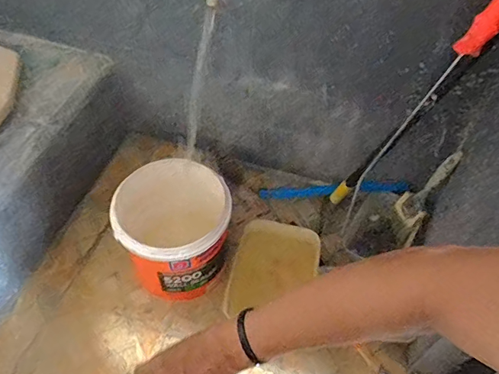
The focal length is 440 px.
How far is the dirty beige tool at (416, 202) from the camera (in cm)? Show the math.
Edge pixels: (459, 149), (402, 247)
True size across the view ≈ 21.3 cm
Size in pixels = √((459 - 402)² + (247 - 149)²) = 113 px
Depth = focal length × true size / size in pixels = 440 × 21.3 / 113 = 82.9 cm
